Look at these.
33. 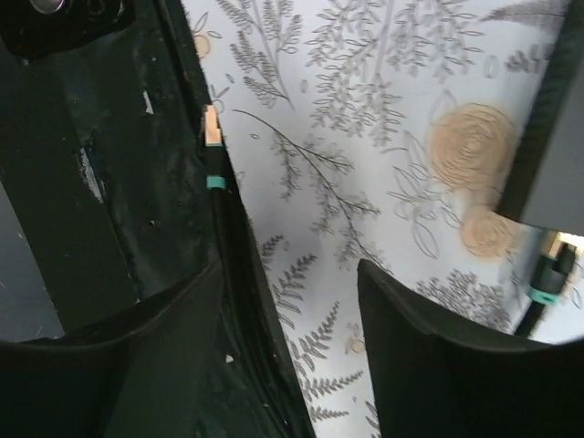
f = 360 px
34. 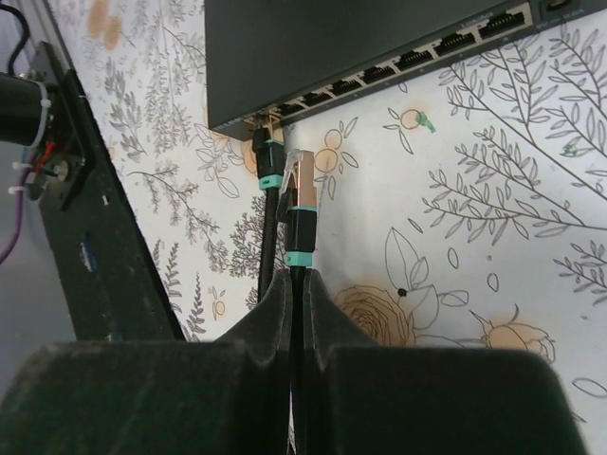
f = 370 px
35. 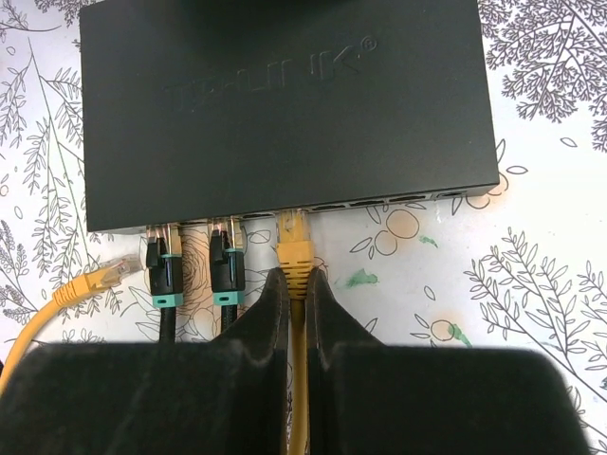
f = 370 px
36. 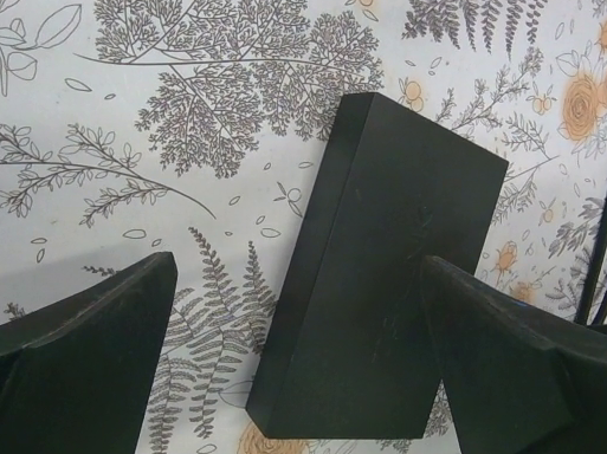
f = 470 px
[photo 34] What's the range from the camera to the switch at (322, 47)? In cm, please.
14.5 cm
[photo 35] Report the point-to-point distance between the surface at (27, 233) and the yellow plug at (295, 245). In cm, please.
15.6 cm
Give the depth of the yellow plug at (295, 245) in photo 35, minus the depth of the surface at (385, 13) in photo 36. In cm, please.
-8.6 cm
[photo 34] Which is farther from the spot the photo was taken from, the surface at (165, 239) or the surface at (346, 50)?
The surface at (165, 239)
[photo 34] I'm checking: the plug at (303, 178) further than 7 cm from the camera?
Yes
